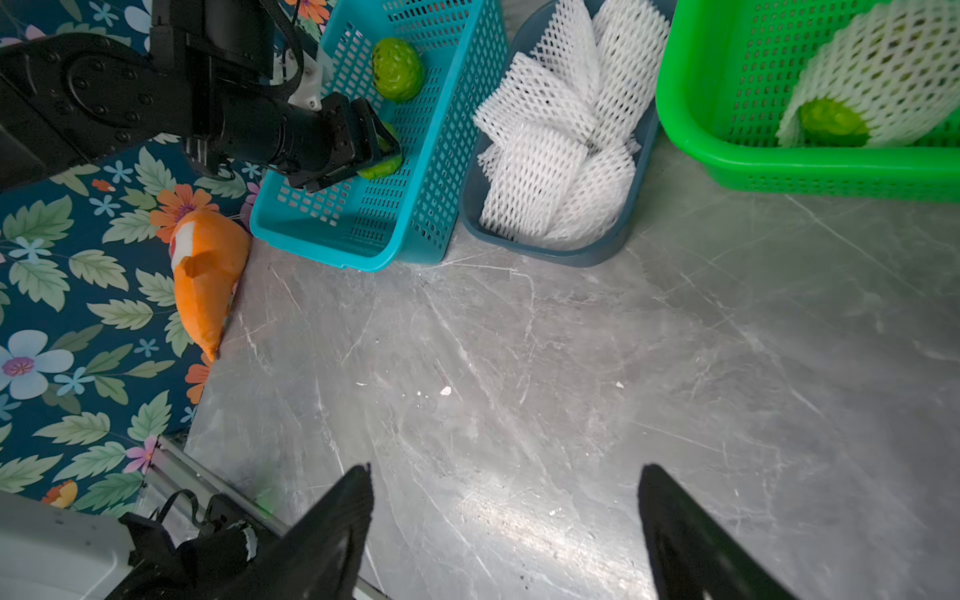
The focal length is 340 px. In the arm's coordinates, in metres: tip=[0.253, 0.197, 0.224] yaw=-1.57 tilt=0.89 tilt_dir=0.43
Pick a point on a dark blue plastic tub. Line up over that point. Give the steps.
Dark blue plastic tub: at (591, 255)
Spot straight below the gripper: (617, 439)
Gap right in the image ≈ 0.003 m
Gap up in the image ≈ 0.132 m
Image right, in the arm's axes = (cos(yaw), sin(yaw)) = (cos(-1.57), sin(-1.57)) = (0.001, -1.000)
Image up, in the arm's axes = (-sin(yaw), cos(yaw)) = (1.000, 0.001)
Move = gap right × image right + gap up × image up = 0.003 × (0.001, -1.000) + 0.132 × (1.000, 0.001) = (0.132, -0.003) m
New position = tip + move = (0.253, 0.197) + (0.132, -0.003) = (0.385, 0.194) m
Distance to move = √(0.132² + (-0.003)²) = 0.132 m
Lined up already (within 0.02 m)? 0.132 ≥ 0.02, so no
